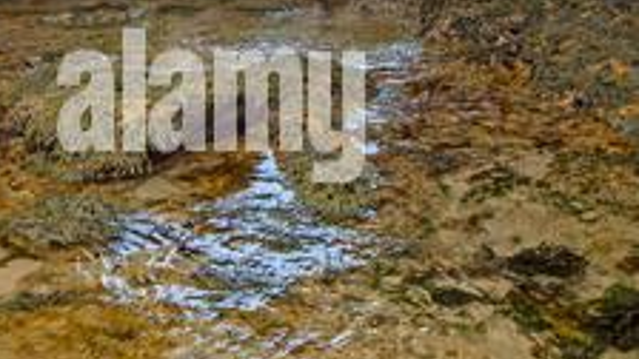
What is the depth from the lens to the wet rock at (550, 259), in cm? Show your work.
Edge pixels: (505, 260), (586, 263)
Actual span across the line of sight ≈ 26.1 cm
Span in the image = √((586 − 505)² + (263 − 260)²) = 81 px
Focal length ≈ 970 px
Distance from the camera = focal length × actual span ÷ span in the image = 970 × 26.1 ÷ 81 = 312.6 cm
